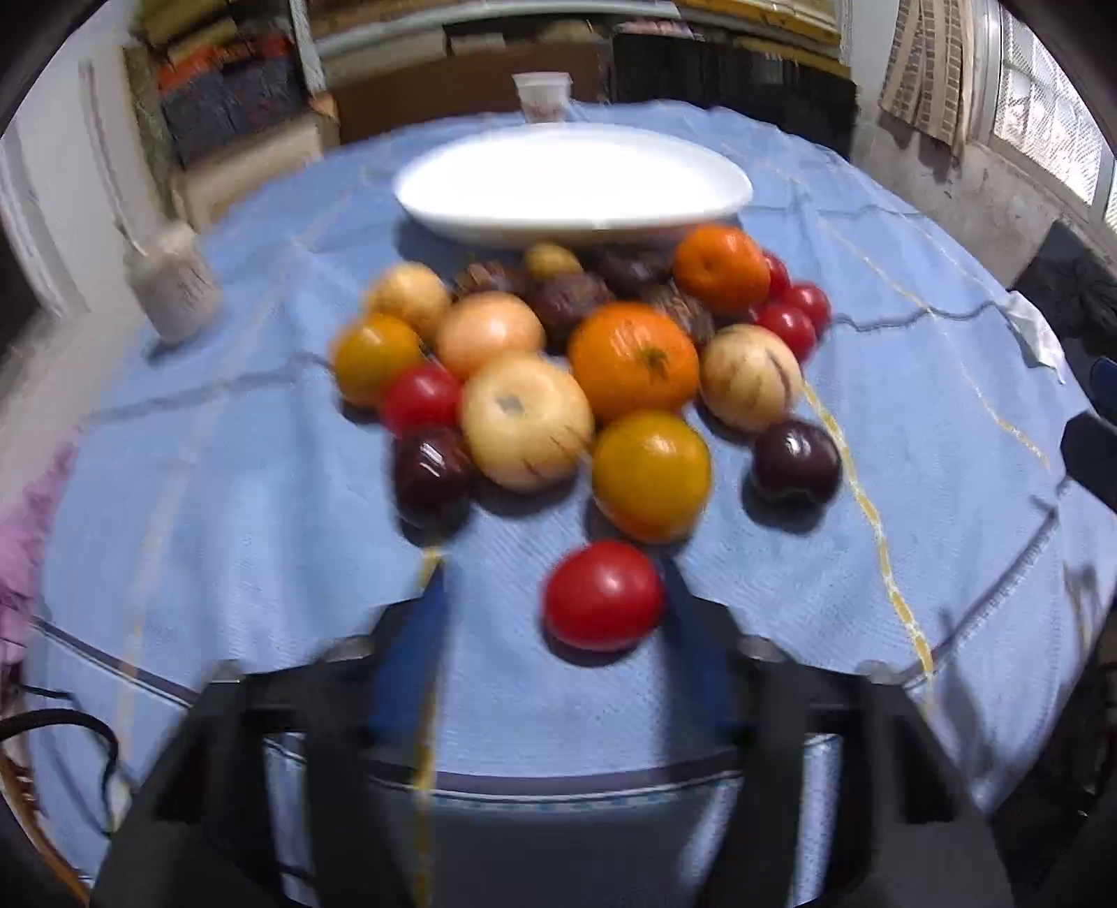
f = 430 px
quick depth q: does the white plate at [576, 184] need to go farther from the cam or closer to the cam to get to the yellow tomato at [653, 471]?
Closer.
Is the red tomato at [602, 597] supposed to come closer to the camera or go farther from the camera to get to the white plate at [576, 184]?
Farther.
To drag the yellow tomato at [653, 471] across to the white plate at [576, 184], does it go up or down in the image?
Up.
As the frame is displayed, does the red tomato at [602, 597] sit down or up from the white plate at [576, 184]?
Down.
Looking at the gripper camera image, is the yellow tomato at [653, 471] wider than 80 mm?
No.
